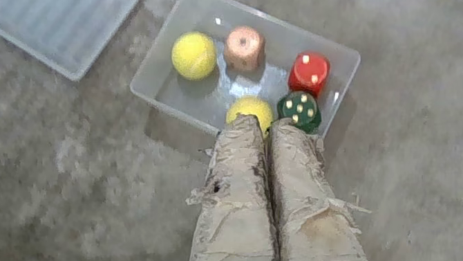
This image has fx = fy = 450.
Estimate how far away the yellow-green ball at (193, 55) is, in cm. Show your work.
True size ≈ 6.7 cm
Opposite edges: (193, 32), (193, 79)
Size in the image = 79 - 32 = 47 px
Distance from the camera = focal length · true size / size in the image = 450 · 6.7 / 47 = 64.1 cm
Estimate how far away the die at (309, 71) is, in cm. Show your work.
True size ≈ 5.4 cm
Opposite edges: (304, 90), (315, 52)
Size in the image = √((315 - 304)² + (90 - 52)²) = 40 px
Distance from the camera = focal length · true size / size in the image = 450 · 5.4 / 40 = 60.8 cm
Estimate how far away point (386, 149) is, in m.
0.624
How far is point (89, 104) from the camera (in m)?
0.683
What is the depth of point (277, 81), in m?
0.661
